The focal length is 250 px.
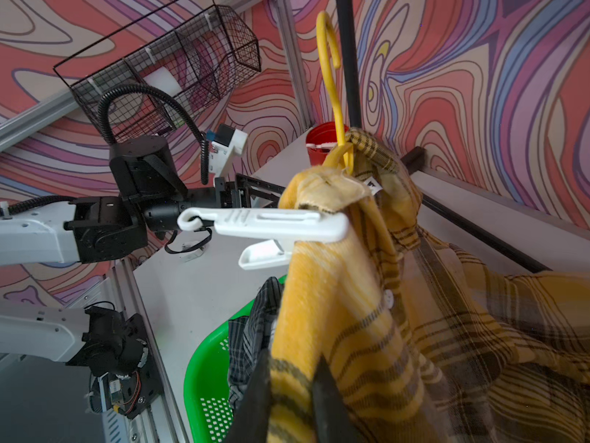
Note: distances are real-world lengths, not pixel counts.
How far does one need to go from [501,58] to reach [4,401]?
1.193 m

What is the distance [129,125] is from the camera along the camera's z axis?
576 mm

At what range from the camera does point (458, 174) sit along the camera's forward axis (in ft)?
1.967

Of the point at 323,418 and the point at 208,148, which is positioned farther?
the point at 208,148

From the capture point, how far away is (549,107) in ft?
1.339

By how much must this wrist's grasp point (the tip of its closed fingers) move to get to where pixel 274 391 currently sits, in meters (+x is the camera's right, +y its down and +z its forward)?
(-0.006, -0.007, -0.028)

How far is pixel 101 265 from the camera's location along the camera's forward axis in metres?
0.696

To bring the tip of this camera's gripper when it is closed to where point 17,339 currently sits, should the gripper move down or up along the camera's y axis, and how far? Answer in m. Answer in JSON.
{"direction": "down", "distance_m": 0.102}

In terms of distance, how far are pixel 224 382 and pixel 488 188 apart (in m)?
0.657

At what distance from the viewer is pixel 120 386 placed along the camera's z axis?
484 mm

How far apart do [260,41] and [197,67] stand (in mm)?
206

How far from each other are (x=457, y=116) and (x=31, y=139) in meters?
0.888

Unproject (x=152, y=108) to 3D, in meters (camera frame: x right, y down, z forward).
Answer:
(-0.342, -0.251, 0.591)

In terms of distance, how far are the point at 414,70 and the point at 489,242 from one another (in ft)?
1.201

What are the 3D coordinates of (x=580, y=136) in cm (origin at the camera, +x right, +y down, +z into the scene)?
(45.8, -12.7, 39.9)

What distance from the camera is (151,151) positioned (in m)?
0.303

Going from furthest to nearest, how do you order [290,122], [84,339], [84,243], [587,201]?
[290,122], [587,201], [84,339], [84,243]

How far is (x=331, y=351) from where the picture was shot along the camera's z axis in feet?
0.279

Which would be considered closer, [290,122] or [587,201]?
[587,201]

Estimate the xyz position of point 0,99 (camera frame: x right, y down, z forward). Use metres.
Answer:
(-0.547, -0.212, 0.456)

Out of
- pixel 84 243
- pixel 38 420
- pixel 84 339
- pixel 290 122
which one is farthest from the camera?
pixel 290 122

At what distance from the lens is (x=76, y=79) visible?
50.5 centimetres

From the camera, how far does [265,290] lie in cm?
36.1

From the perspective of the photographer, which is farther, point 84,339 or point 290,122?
point 290,122

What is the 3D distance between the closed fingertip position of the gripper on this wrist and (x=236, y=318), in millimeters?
318

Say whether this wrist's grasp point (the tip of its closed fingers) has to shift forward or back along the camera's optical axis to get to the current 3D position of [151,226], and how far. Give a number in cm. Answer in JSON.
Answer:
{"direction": "forward", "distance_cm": 25.8}

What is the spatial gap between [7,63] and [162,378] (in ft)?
2.011
